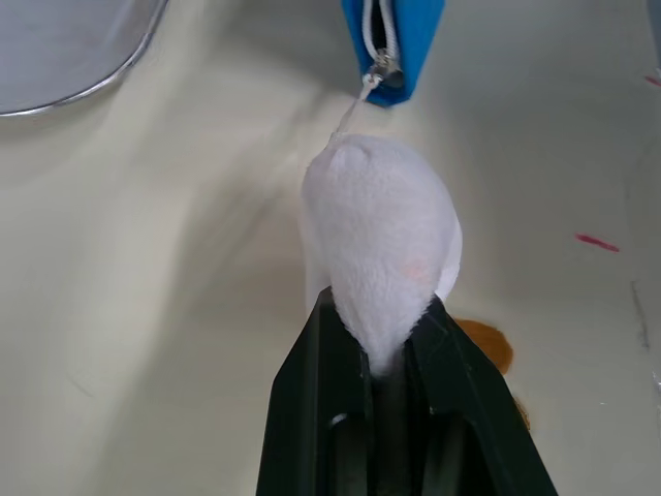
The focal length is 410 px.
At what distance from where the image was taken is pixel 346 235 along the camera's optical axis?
7.3cm

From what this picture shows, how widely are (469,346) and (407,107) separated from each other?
0.450ft

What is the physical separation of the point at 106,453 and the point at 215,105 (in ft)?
0.436

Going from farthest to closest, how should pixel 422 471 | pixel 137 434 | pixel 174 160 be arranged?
pixel 174 160, pixel 137 434, pixel 422 471

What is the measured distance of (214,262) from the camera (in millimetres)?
142

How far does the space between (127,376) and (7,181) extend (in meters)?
0.089

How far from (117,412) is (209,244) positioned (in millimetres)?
60

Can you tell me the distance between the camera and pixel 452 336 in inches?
2.58

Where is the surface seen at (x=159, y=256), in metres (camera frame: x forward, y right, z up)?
(0.142, -0.061, -0.003)

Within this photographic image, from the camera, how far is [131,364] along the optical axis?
12.6cm

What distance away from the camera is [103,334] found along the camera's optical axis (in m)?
0.130

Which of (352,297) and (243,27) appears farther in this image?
(243,27)

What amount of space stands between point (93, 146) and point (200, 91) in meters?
0.049

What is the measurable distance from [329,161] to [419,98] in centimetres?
11.4

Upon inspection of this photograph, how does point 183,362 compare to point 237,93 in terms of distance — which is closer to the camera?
point 183,362

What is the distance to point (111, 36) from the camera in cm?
17.9

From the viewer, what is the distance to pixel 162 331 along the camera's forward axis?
5.17 inches

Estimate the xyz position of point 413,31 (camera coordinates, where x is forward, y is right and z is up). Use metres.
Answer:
(0.164, 0.033, 0.088)

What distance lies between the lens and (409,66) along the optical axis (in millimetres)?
163

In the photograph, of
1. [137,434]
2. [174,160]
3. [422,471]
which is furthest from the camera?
[174,160]

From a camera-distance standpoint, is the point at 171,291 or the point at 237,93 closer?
the point at 171,291

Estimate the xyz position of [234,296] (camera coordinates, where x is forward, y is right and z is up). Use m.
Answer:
(0.137, -0.033, -0.016)

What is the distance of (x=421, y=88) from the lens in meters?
0.182
